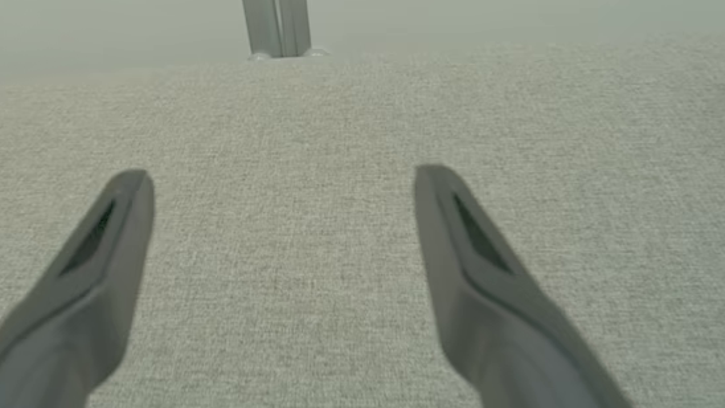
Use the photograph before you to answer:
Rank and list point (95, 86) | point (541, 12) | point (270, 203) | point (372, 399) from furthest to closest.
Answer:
point (541, 12) → point (95, 86) → point (270, 203) → point (372, 399)

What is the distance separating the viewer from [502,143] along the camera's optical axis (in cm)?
34.6

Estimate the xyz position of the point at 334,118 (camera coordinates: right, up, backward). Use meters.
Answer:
(-0.016, 0.049, -0.374)

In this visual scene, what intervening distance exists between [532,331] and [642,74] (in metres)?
0.37

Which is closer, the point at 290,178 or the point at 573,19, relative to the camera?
the point at 290,178

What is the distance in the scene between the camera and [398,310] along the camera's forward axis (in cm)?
25.9

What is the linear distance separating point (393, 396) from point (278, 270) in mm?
73

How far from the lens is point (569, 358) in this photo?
0.08 meters

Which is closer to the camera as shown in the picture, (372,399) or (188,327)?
(372,399)

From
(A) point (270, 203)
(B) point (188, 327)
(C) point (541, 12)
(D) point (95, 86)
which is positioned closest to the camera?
(B) point (188, 327)

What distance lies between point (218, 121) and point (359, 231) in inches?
5.23

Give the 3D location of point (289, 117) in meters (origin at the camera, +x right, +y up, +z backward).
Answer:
(-0.042, 0.051, -0.380)

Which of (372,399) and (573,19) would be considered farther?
(573,19)

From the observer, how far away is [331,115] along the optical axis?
1.237 ft

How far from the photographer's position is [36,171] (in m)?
0.34

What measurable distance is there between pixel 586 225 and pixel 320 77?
0.20 m

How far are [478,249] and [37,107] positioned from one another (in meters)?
0.40

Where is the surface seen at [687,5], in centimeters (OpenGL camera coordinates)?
(34.6, 21.4, -73.7)

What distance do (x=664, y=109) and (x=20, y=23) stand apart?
0.72m

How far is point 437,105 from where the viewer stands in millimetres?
383

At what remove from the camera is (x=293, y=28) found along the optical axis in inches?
30.00

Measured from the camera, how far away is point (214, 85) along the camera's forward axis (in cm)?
42.4

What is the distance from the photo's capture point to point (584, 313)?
0.845 ft
